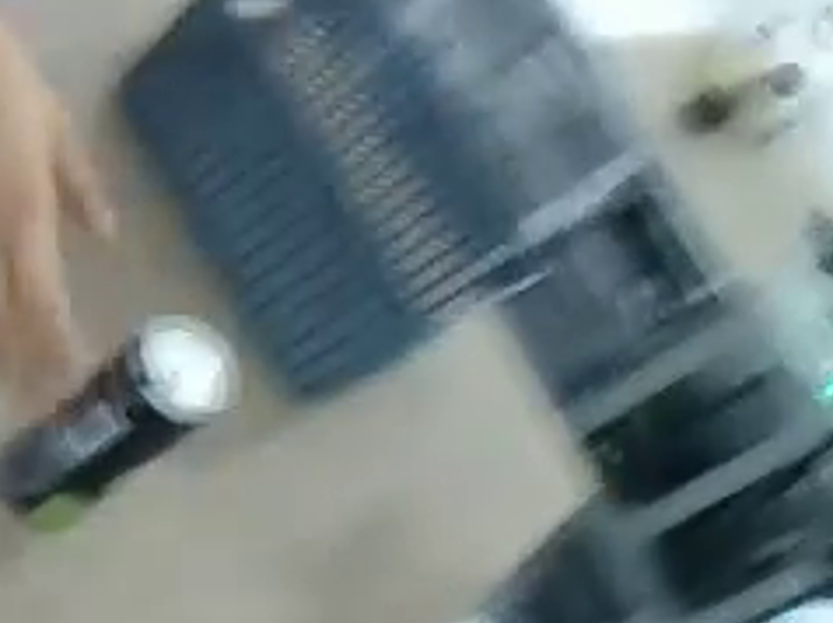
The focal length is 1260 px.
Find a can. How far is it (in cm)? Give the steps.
Position in the image: (169, 376)
Edges: (84, 389), (146, 461)
Size in the image = √((146 - 84)² + (461 - 389)²) = 95 px
True size ≈ 4.9 cm
Distance from the camera = focal length · true size / size in the image = 1260 · 4.9 / 95 = 65.0 cm
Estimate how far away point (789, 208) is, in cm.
303.1
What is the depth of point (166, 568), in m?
0.728
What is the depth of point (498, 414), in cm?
111.9
